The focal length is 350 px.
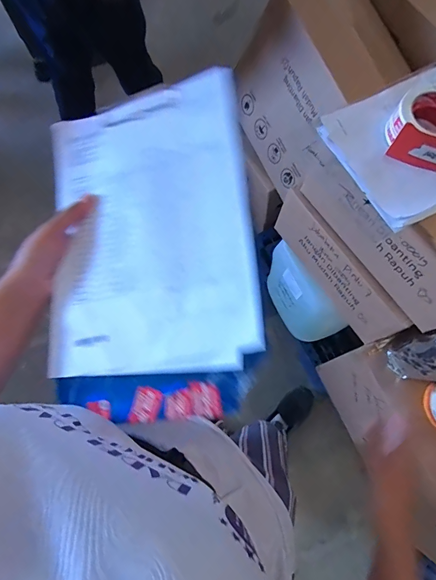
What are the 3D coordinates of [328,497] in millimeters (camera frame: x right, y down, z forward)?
(378, 712, 1218)

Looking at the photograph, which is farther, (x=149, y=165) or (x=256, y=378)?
(x=256, y=378)

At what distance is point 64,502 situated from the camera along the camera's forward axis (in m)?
0.183

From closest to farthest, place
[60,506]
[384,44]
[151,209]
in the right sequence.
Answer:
[60,506] < [151,209] < [384,44]

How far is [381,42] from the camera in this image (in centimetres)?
110.0

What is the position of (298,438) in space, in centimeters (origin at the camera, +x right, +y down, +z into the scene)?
(29.3, 54.3, 129.8)

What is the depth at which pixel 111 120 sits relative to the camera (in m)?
0.412

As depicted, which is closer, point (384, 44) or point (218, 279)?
point (218, 279)

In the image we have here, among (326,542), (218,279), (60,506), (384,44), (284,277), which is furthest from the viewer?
(326,542)

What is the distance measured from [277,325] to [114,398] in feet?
3.578

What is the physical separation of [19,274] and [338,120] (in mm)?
512

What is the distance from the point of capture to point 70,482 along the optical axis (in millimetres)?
194

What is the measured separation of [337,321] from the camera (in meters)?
1.066

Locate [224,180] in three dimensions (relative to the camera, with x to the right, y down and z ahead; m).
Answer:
(0.006, -0.105, 0.339)

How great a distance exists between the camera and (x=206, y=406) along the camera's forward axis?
0.978 ft

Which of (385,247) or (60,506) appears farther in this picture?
(385,247)

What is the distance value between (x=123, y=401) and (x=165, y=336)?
7.2 centimetres

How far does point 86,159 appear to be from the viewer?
411 millimetres

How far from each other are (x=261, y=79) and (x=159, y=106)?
0.846 metres

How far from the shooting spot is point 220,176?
342 millimetres

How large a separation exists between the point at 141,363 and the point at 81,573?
0.577 feet

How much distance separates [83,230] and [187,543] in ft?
1.041

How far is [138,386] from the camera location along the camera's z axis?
12.77 inches
